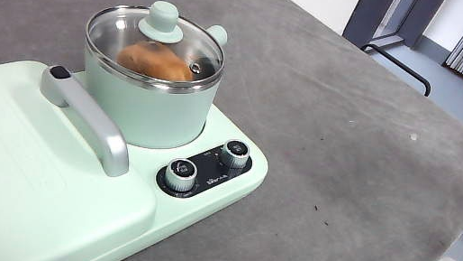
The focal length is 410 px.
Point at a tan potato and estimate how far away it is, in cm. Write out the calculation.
Pixel: (151, 59)
Endpoints: (123, 49), (190, 70)
Size in the image = sqrt((190 - 123)^2 + (70 - 49)^2) = 70 px
Actual size: about 8.0 cm
Depth = focal length * actual size / size in the image = 410 * 8.0 / 70 = 46.9 cm
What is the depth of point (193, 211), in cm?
43.0
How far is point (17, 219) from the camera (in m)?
0.330
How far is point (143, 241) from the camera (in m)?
0.401
